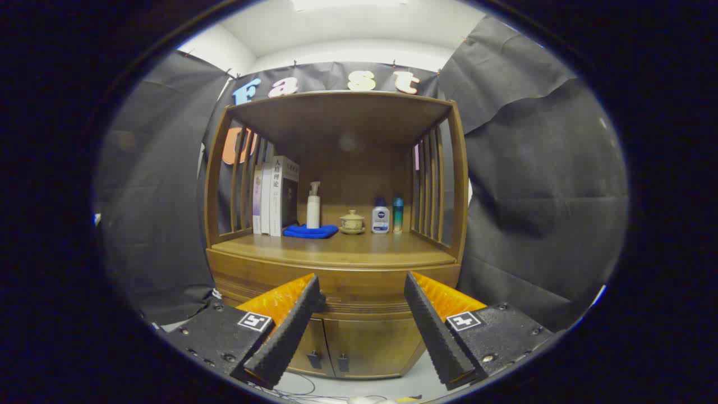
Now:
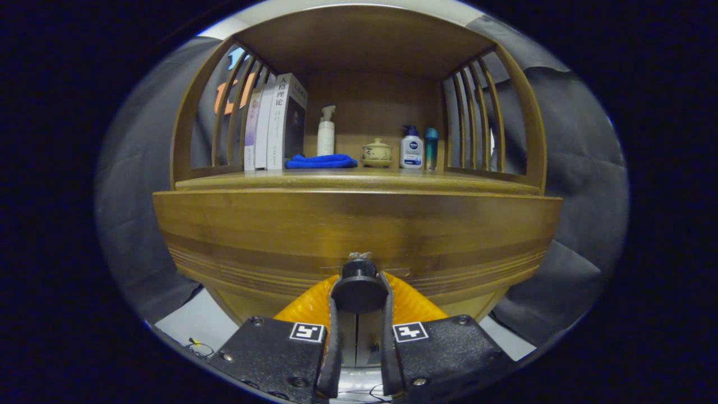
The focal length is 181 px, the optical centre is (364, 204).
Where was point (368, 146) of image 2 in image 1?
[344, 218]
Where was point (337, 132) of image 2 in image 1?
[322, 204]
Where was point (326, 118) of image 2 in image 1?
[313, 192]
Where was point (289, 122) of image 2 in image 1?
[284, 198]
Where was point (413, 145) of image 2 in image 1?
[380, 214]
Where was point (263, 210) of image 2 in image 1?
[277, 271]
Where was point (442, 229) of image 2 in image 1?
[359, 285]
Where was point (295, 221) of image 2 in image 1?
[291, 278]
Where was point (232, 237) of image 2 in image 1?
[259, 281]
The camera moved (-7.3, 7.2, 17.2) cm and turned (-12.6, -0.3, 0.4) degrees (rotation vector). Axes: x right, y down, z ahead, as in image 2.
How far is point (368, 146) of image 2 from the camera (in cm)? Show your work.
In image 1: (344, 218)
Lens distortion: too large to triangulate
Depth by eye ≈ 40.0 cm
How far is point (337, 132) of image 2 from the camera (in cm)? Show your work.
In image 1: (322, 204)
Lens distortion: too large to triangulate
Depth by eye ≈ 46.0 cm
